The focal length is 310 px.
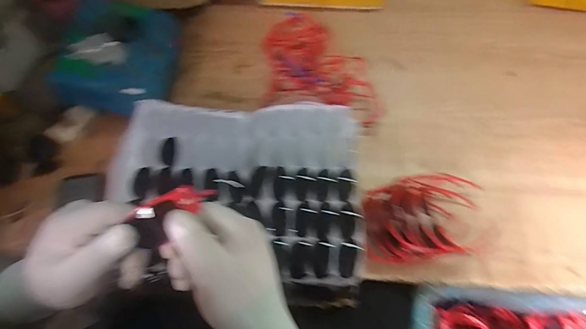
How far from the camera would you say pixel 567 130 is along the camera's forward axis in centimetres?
65.1

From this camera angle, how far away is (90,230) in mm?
246

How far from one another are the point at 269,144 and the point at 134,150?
0.23 m

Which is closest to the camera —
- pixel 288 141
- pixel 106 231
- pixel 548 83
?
pixel 106 231

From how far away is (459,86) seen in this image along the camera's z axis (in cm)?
72.6

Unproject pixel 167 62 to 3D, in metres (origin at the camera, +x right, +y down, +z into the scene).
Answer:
(-0.279, -0.228, 0.693)

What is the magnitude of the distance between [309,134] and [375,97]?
0.25 m

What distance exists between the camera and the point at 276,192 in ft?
1.64

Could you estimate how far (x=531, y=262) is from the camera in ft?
1.76

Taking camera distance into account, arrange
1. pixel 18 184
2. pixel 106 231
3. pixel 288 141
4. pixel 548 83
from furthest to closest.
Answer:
1. pixel 548 83
2. pixel 18 184
3. pixel 288 141
4. pixel 106 231

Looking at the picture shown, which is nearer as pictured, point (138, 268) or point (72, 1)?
point (138, 268)

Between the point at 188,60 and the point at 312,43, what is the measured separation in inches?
11.53

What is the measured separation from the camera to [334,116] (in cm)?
54.0

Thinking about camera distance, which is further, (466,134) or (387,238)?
(466,134)

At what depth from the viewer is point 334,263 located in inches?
17.94

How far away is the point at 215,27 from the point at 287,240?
574 mm

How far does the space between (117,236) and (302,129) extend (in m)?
0.34

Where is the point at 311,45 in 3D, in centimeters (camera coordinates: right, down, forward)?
(4.4, -27.9, 72.8)

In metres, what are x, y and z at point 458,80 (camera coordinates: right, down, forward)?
(0.388, -0.199, 0.733)

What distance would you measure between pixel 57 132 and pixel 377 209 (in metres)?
0.67

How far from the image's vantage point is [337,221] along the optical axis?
0.48 meters

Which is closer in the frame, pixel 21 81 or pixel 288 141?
pixel 288 141

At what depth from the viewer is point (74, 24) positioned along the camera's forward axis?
68.2 centimetres
